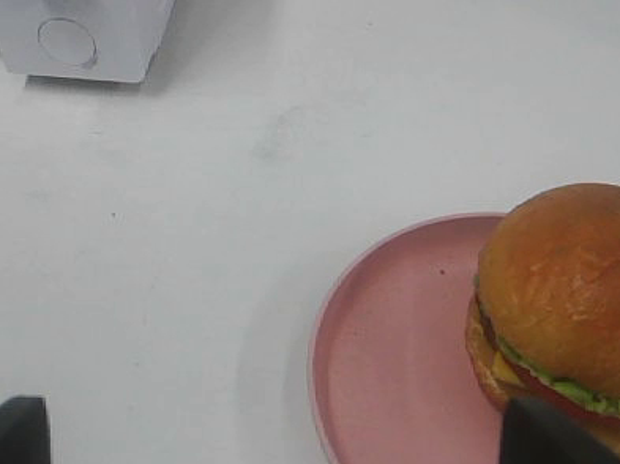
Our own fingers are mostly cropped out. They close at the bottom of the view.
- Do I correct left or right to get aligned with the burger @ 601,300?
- right
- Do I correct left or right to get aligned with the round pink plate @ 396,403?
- right
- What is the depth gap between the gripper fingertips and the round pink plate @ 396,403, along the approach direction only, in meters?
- 0.222 m
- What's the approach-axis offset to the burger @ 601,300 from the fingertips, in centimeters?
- 17.5 cm
